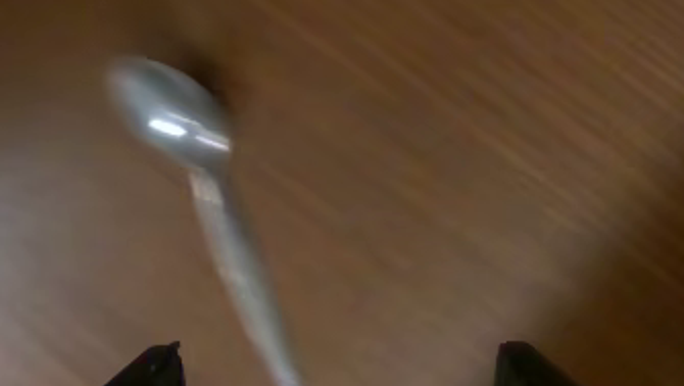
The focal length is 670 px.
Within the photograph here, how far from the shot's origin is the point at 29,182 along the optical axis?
0.25 metres

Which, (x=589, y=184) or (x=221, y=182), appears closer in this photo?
(x=589, y=184)

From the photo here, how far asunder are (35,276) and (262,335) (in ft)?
0.30

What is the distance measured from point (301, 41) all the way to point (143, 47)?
2.20 inches

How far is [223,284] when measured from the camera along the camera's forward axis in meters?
0.24

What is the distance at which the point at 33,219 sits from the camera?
0.25 meters

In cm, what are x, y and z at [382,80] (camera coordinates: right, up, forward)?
(1.3, 3.6, 21.3)

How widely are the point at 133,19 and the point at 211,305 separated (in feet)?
0.35

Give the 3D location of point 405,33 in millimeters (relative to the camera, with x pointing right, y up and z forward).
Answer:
(20, 51, 207)

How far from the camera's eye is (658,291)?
0.702 ft

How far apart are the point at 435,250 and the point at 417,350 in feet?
0.12

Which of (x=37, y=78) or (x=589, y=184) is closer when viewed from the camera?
(x=589, y=184)

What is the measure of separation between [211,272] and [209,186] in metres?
0.03

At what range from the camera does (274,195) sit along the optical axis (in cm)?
23.1

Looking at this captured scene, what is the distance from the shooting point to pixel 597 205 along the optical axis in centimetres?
21.0

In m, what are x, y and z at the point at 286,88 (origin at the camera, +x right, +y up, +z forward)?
(-0.018, 0.035, 0.220)

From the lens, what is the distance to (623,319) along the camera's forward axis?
0.717 feet

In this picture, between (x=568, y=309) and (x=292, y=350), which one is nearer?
(x=568, y=309)

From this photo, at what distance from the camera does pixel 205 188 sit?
23.5 cm

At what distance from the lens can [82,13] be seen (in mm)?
227

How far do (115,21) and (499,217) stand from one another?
14.6 centimetres
